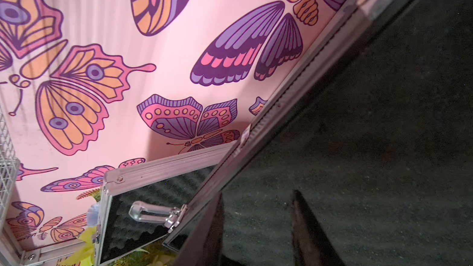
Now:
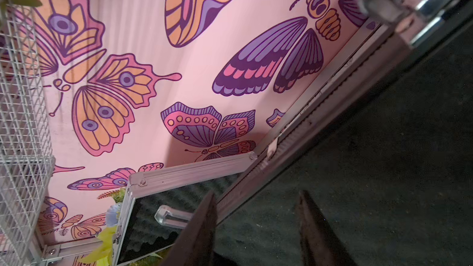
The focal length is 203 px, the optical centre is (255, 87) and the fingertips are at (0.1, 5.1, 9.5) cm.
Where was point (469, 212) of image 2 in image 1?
[434, 184]
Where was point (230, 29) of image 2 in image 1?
[204, 15]
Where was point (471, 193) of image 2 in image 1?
[435, 166]
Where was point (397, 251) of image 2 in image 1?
[370, 226]
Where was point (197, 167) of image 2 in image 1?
[178, 159]
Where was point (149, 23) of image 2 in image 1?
[114, 10]
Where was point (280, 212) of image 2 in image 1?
[258, 198]
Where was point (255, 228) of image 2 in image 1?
[235, 216]
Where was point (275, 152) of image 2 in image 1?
[247, 139]
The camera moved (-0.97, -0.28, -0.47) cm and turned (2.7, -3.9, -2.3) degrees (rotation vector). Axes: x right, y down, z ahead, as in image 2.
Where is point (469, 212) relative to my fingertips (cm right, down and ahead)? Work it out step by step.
In image 1: (434, 184)
Lens distortion: small
Without the rotation = (434, 184) rotated by (-2.7, 3.9, 2.3) degrees = (461, 211)
Parallax in x = 461 - 469 = -8 px, too small to triangulate
Depth by eye ≈ 9.4 cm
Right of the camera ≈ 10.0 cm
Down from the camera ≈ 5.4 cm
Offset = (right, down, depth) - fingertips = (10.0, 5.4, 9.4) - (0.1, 5.1, 9.5) = (9.9, 0.3, -0.1) cm
Between the fingers? no
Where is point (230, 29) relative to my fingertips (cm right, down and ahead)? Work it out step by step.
In image 1: (204, 15)
Lens distortion: small
Without the rotation = (204, 15) rotated by (-2.7, 3.9, 2.3) degrees = (222, 25)
Parallax in x = 222 - 230 = -8 px, too small to triangulate
Depth by eye ≈ 25.3 cm
Right of the camera ≈ -3.1 cm
Down from the camera ≈ -6.7 cm
Offset = (right, down, depth) - fingertips = (-3.1, -6.7, 25.3) - (0.1, 5.1, 9.5) = (-3.2, -11.8, 15.8) cm
Between the fingers? no
